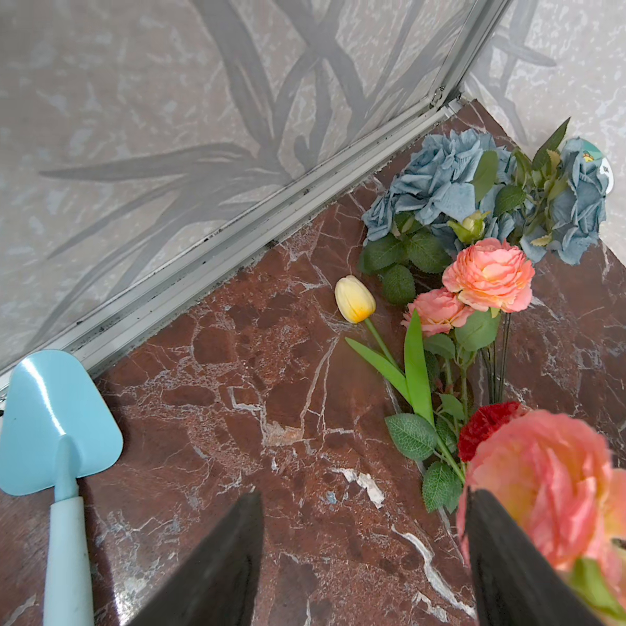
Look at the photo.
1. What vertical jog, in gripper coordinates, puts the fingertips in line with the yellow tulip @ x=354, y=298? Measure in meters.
down 0.053 meters
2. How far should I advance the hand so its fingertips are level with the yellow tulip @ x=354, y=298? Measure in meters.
around 0.242 meters
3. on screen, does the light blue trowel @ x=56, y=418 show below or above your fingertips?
above
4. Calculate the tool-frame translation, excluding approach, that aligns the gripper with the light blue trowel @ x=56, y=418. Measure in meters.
left 0.219 meters, down 0.087 meters
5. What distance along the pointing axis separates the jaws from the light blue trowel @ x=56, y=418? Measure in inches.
around 5.0 inches
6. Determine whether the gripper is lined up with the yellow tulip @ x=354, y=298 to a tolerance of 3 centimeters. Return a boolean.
false
